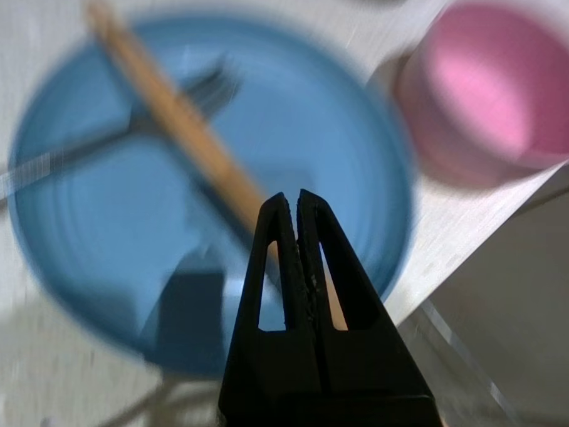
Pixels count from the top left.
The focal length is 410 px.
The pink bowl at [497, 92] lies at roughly 28.5 cm from the camera.
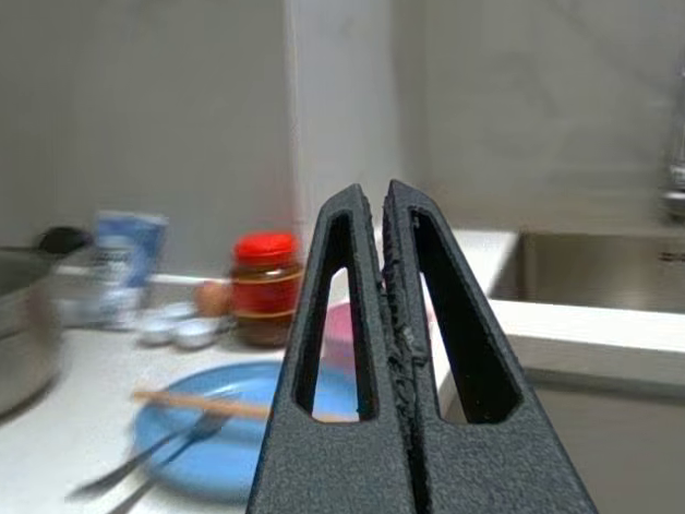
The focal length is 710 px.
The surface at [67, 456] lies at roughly 57.5 cm from the camera.
